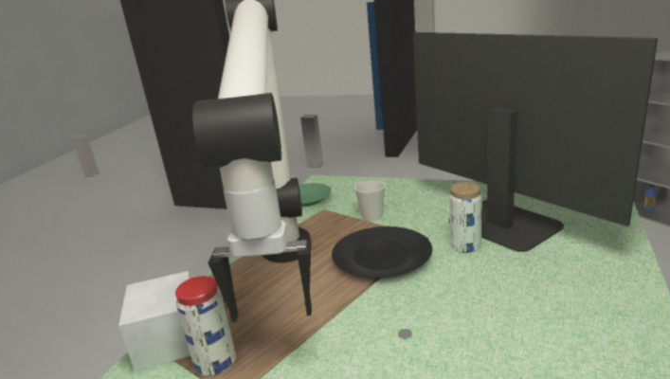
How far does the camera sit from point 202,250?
8.514ft

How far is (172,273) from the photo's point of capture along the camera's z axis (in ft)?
7.92

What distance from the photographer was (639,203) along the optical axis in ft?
8.28

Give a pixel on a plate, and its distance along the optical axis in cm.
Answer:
(313, 193), 143.4 cm

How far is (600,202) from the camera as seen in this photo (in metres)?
0.93

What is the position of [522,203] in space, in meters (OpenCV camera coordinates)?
(0.477, 0.035, 1.240)

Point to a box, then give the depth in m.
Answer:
(153, 322), 0.804 m

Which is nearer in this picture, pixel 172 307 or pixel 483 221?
pixel 172 307

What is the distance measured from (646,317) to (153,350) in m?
0.82

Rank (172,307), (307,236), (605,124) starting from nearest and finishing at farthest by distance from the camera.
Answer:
(172,307)
(605,124)
(307,236)

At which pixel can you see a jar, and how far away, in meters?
(465, 217), 1.014 meters

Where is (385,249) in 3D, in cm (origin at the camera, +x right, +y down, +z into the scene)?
(11.2, 13.3, 109.0)

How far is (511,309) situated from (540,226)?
30.9 cm

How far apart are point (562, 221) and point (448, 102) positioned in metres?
0.38

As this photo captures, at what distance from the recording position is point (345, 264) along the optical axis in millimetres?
1035

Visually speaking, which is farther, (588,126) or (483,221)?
(483,221)

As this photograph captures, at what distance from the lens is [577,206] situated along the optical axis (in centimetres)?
97.2

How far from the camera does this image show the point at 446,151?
4.000ft

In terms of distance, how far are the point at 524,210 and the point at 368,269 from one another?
436 millimetres

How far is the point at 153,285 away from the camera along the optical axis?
34.92 inches
